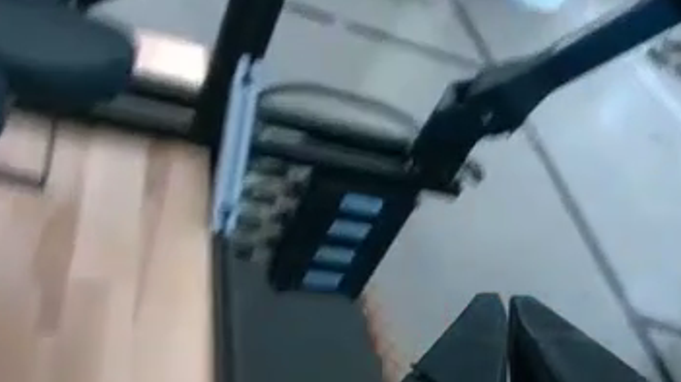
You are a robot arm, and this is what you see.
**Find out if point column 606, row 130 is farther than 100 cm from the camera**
yes

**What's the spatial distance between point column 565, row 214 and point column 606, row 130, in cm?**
97.8 cm

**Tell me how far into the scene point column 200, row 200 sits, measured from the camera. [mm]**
588 mm

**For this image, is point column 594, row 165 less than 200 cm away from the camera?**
no

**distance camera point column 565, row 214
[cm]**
238.5 cm

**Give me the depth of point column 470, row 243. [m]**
2.050 m

